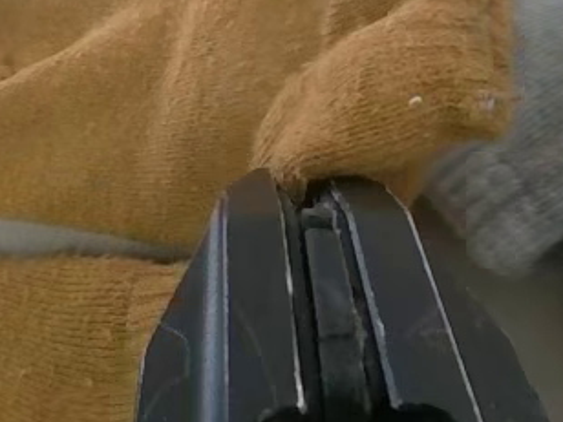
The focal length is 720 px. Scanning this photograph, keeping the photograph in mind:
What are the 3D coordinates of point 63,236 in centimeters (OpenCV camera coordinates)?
(-4.4, 0.5, 14.5)

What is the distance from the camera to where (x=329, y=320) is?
67 millimetres

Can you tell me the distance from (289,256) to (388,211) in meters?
0.013

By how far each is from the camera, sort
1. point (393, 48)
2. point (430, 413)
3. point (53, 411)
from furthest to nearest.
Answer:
point (53, 411) > point (393, 48) > point (430, 413)

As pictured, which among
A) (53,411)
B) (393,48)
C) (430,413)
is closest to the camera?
(430,413)

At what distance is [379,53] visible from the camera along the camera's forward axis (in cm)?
8.8

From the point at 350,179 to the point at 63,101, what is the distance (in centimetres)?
7.6

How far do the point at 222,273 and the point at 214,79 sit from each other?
6.2 centimetres

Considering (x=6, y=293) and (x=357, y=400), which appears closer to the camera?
(x=357, y=400)

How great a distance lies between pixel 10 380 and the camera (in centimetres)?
12.7

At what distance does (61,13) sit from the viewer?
0.155 metres

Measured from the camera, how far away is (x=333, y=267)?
0.072 m

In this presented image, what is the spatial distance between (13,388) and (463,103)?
0.090m

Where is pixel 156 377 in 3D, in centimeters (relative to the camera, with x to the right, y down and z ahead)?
(-1.1, 1.4, 6.2)

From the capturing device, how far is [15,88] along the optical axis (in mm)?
142

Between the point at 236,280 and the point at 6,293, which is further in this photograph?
the point at 6,293

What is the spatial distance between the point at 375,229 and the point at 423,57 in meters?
0.024

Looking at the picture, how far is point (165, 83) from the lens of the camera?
0.130m

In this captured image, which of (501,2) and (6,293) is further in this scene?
(6,293)

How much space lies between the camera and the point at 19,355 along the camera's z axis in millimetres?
129

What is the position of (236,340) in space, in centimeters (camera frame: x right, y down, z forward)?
(-0.4, 1.1, 6.3)

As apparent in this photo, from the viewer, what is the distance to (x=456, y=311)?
0.067m
